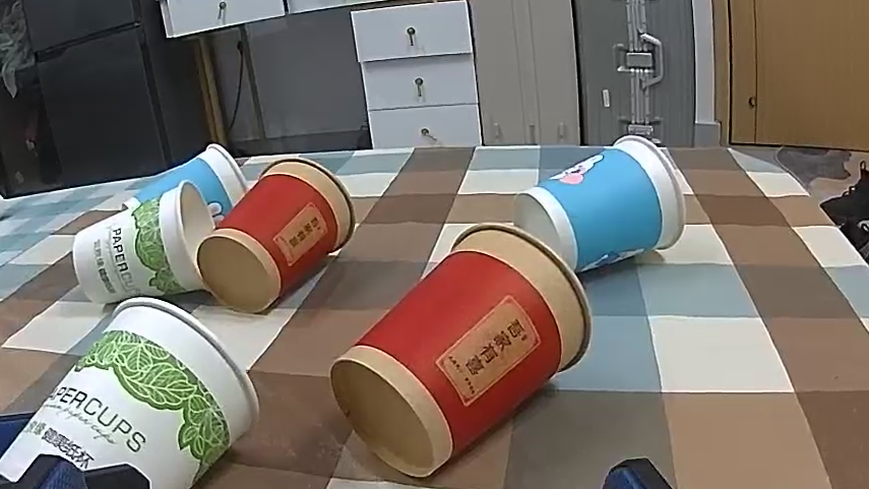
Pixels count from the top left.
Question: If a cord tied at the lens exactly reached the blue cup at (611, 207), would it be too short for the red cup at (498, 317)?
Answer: No.

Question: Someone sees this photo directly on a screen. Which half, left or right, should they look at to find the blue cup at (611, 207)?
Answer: Right.

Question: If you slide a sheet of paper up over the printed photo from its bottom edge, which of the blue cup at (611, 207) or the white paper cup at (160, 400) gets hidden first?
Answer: The white paper cup.

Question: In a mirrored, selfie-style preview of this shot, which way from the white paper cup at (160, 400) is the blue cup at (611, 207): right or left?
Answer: Left.

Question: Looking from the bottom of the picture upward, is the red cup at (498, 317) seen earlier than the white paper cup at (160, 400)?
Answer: No.

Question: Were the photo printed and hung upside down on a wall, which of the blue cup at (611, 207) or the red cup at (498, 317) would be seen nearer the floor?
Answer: The blue cup.

